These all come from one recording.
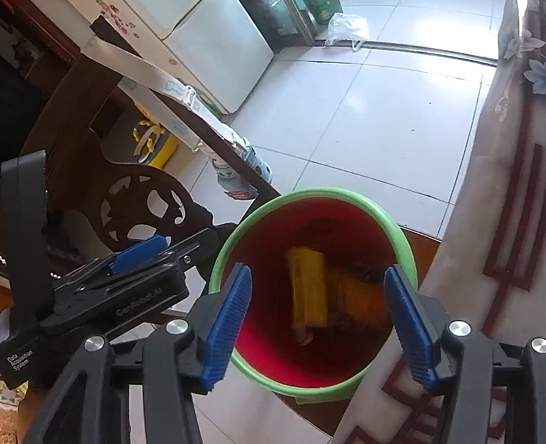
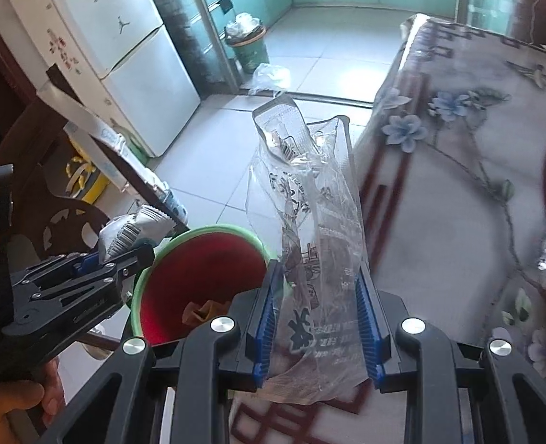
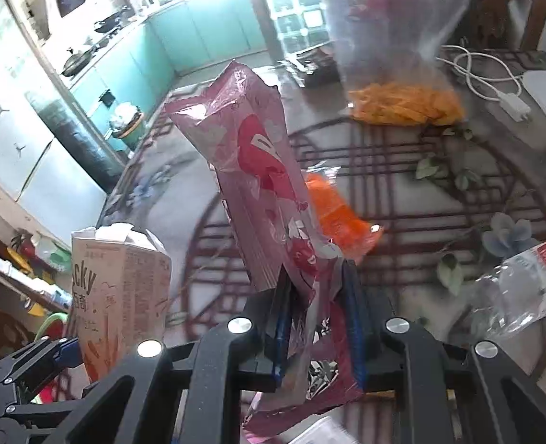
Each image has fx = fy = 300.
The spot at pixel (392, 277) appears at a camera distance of 26cm.
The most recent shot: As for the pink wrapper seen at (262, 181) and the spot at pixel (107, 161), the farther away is the spot at pixel (107, 161).
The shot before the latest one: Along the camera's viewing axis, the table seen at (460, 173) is 28cm out.
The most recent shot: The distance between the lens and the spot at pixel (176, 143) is 51cm.
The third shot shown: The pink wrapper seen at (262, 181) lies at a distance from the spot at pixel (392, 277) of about 21cm.
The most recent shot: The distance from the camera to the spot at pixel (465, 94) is 35cm.
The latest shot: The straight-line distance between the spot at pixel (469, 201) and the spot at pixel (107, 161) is 208cm.
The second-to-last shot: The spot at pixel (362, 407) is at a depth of 21cm.
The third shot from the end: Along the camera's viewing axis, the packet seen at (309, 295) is 42cm out.
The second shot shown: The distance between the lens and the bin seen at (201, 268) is 50cm.
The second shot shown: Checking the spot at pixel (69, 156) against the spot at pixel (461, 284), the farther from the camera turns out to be the spot at pixel (69, 156).
